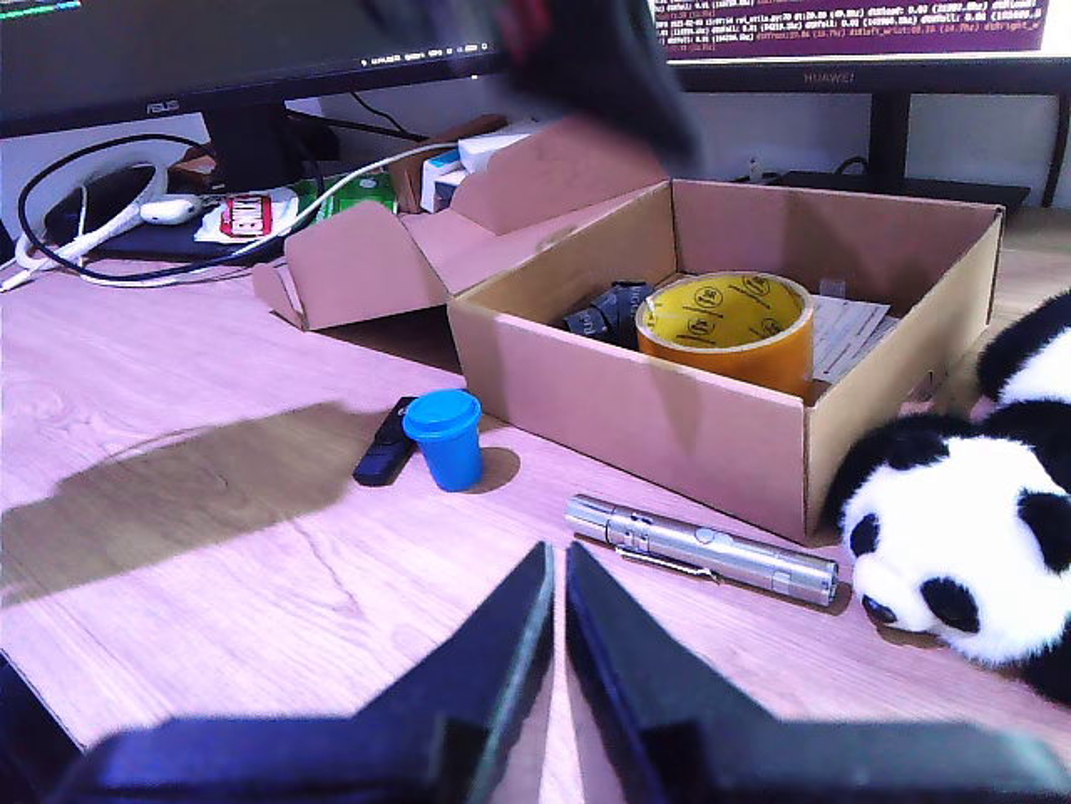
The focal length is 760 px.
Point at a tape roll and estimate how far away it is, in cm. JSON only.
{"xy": [733, 325], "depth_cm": 42.2}
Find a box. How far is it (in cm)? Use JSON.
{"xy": [748, 451], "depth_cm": 29.7}
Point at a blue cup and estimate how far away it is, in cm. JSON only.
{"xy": [440, 419], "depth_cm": 35.3}
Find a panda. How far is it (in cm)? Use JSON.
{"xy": [949, 506], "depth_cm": 24.3}
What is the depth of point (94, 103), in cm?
71.6
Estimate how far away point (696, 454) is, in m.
0.319
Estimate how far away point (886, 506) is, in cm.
25.9
